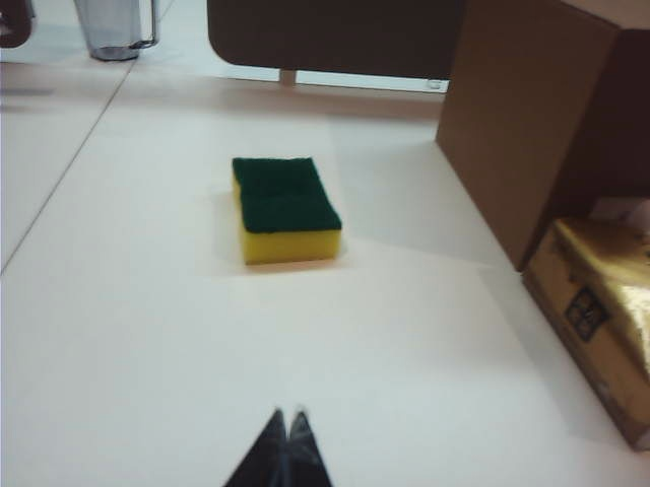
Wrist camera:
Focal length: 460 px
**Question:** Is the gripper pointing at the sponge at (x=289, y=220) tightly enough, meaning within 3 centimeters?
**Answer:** No.

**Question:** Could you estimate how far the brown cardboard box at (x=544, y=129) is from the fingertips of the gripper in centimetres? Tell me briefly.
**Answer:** About 29.6 centimeters from the brown cardboard box at (x=544, y=129).

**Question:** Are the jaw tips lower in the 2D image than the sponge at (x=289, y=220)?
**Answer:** Yes.

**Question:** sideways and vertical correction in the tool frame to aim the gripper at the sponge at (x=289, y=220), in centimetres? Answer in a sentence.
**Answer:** The sideways and vertical offset from the gripper's axis to the sponge at (x=289, y=220) is 2.4 centimeters to the left and 6.2 centimeters down.

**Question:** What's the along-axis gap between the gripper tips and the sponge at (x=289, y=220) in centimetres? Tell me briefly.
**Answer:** Around 22.6 centimeters to go.

